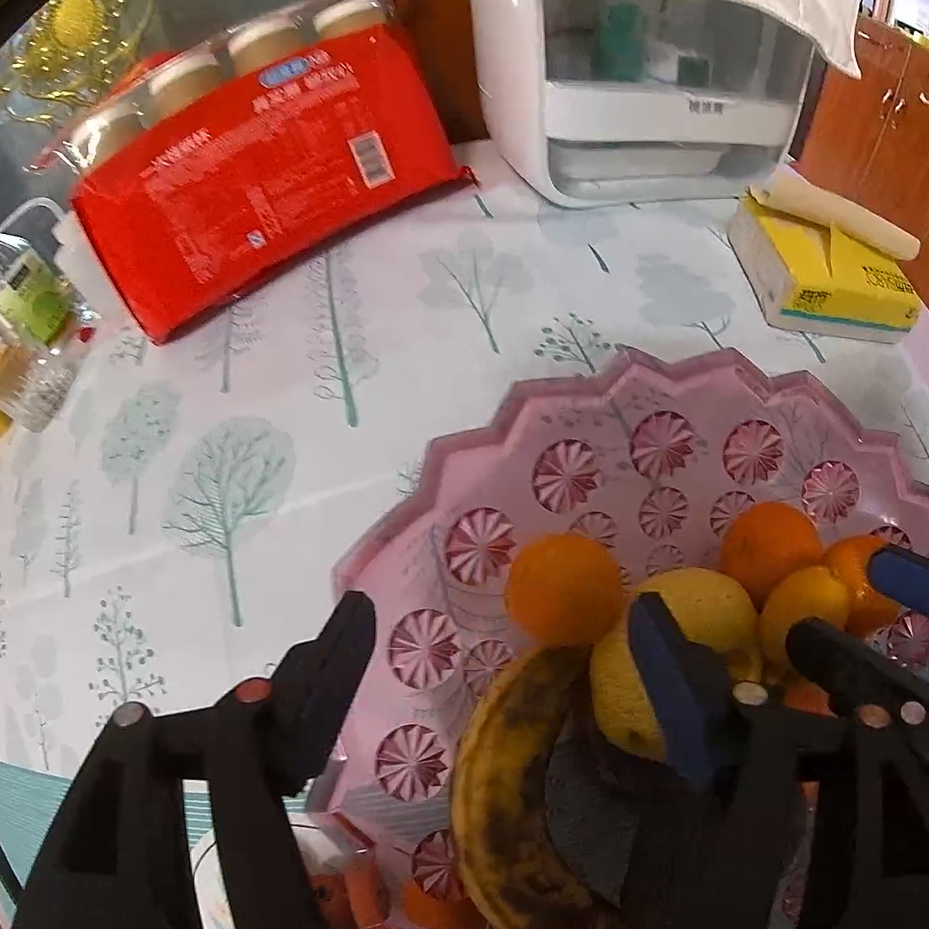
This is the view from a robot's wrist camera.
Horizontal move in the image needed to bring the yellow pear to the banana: left.
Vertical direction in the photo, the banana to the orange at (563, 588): up.
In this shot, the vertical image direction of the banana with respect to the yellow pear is down.
